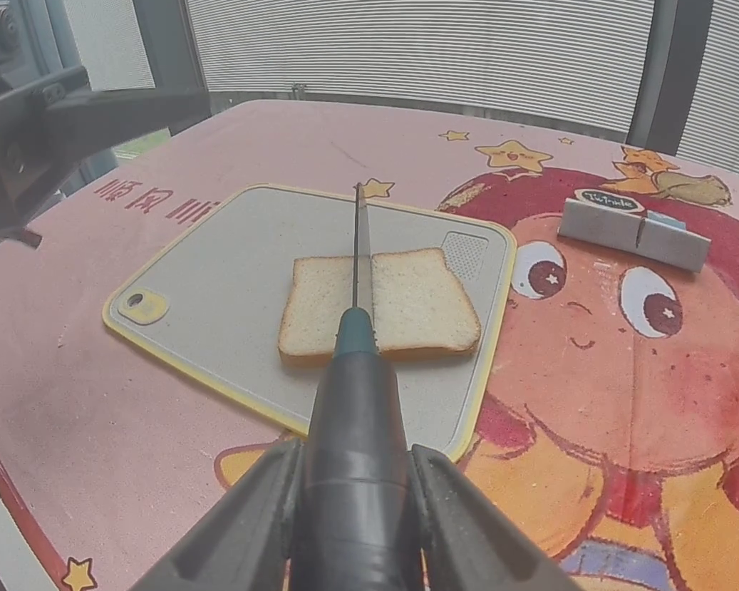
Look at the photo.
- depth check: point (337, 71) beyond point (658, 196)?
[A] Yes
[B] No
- [A]
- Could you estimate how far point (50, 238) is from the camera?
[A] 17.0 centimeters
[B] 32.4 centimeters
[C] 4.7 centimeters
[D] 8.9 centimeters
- [B]
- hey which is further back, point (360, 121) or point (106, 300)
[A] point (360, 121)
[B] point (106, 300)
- [A]
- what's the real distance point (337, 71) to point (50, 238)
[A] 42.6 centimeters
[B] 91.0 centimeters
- [B]
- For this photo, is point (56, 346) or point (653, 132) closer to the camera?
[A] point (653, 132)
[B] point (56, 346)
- [B]
